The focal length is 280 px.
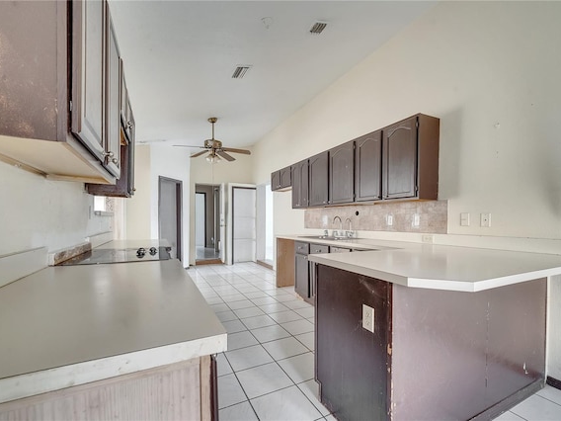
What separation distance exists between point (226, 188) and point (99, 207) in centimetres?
413

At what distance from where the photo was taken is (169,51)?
10.4 feet

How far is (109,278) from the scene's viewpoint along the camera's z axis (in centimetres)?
135

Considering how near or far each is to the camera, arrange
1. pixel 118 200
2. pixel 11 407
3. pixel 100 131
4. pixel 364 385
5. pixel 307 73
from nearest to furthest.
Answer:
pixel 11 407 < pixel 100 131 < pixel 364 385 < pixel 307 73 < pixel 118 200

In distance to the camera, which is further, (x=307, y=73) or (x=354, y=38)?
(x=307, y=73)

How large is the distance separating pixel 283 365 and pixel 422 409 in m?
1.14

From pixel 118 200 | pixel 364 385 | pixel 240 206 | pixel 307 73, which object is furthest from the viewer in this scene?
pixel 240 206

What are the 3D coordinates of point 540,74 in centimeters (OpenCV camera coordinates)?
(189, -98, 192)

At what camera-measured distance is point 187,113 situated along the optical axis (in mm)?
4957

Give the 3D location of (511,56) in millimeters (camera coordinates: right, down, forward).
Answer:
(1808, -1203, 2095)

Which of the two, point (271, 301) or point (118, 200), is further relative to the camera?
point (118, 200)

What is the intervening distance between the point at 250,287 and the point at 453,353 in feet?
12.1

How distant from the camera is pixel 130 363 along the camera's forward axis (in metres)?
0.63

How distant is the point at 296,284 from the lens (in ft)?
13.5

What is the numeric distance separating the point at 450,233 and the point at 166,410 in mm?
2625

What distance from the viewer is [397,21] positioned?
2887 mm

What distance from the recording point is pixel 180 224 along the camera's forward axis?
261 inches

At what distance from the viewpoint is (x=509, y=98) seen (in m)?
2.11

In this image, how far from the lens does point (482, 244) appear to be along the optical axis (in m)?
2.23

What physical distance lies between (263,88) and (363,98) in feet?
5.01

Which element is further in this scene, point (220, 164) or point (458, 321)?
point (220, 164)

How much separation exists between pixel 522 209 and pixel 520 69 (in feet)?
3.49

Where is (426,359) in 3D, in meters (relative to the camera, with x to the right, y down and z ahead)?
(0.74, 0.75, 1.37)
